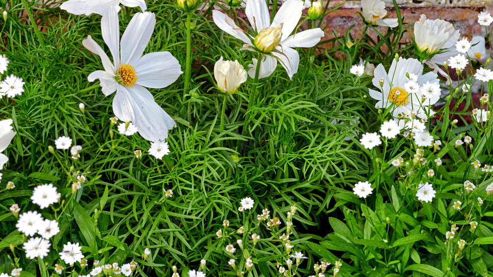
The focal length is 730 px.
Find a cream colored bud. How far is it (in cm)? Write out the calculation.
Location: (229, 75)
Opposite edges: (221, 56), (235, 91)
Span in the image = sqrt((235 - 221)^2 + (91 - 56)^2) = 38 px
Physical span: about 2.8 cm
Depth = focal length * physical span / span in the image = 730 * 2.8 / 38 = 53.8 cm
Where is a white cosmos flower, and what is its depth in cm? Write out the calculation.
Location: (135, 74)
Opposite edges: (115, 11), (155, 140)
Span in the image = sqrt((155 - 115)^2 + (140 - 11)^2) = 135 px
Physical span: about 10.5 cm
Depth = focal length * physical span / span in the image = 730 * 10.5 / 135 = 56.8 cm
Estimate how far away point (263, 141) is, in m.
0.603
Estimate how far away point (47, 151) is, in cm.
57.4
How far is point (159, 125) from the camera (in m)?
0.557
